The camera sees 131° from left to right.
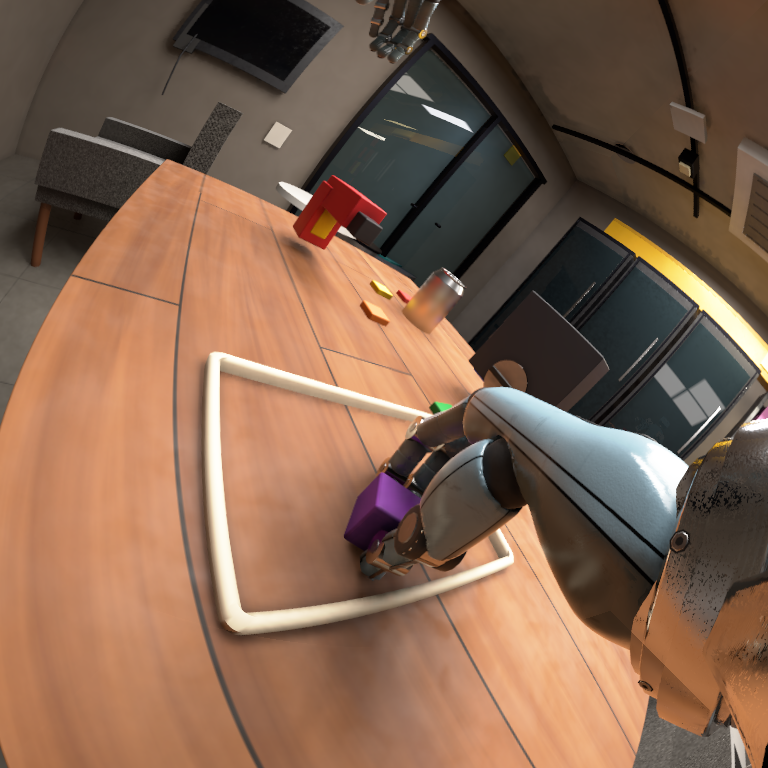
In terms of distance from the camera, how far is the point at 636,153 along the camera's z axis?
7.021 ft

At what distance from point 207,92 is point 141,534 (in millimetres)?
3184

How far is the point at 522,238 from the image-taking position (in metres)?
4.32

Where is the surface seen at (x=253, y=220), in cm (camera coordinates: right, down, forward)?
(-20.4, -25.6, 45.5)

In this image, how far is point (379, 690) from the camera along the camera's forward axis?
0.341ft

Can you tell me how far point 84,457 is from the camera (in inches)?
3.88

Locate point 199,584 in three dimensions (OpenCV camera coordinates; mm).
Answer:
(-71, 77, 100)

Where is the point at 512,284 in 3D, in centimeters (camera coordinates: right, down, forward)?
(183.9, -142.4, 442.2)

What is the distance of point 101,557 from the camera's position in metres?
0.08

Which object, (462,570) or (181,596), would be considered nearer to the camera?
(181,596)

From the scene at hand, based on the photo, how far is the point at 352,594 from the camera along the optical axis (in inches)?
5.49

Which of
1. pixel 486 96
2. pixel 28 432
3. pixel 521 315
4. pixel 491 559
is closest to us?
pixel 28 432

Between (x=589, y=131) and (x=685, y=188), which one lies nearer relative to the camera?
(x=685, y=188)

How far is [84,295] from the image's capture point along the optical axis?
148 mm

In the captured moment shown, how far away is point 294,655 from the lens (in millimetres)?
100

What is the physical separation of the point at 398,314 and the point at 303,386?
1.156 feet

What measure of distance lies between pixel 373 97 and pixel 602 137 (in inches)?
97.04

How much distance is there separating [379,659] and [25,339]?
1457mm

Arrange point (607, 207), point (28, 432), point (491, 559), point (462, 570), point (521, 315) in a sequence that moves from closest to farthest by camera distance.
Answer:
point (28, 432), point (462, 570), point (491, 559), point (521, 315), point (607, 207)

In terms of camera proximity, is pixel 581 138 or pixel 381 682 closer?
pixel 381 682

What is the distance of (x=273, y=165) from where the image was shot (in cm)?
246.1

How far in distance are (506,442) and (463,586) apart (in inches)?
5.50

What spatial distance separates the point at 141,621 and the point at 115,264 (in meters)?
0.24
